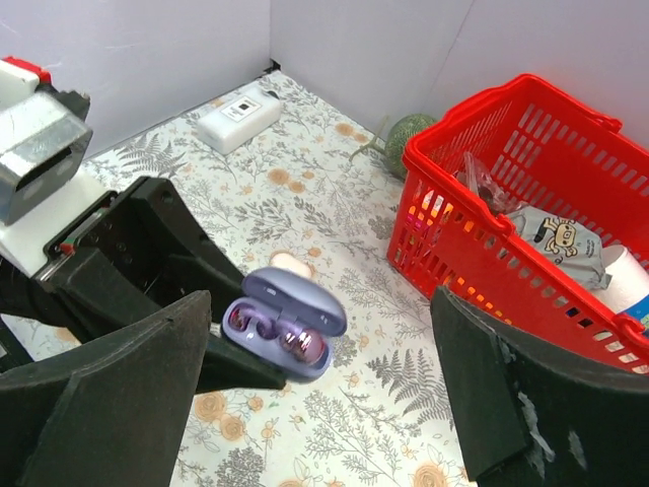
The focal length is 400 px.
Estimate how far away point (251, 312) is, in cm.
21.2
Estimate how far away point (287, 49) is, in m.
0.897
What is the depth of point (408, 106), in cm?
77.9
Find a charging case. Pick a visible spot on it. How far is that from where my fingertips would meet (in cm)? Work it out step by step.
Where the fingertips would meet: pixel (321, 299), depth ≈ 14.9 cm
Charging case: pixel (282, 294), depth ≈ 21.3 cm
Ahead = object depth − fingertip depth = 21.3 − 14.9 = 6.4 cm
Right of the fingertips ≈ -2.1 cm
Down from the fingertips ≈ 0.6 cm
Distance = √(ahead² + right² + down²) = √(6.4² + (-2.1)² + 0.6²) = 6.8 cm
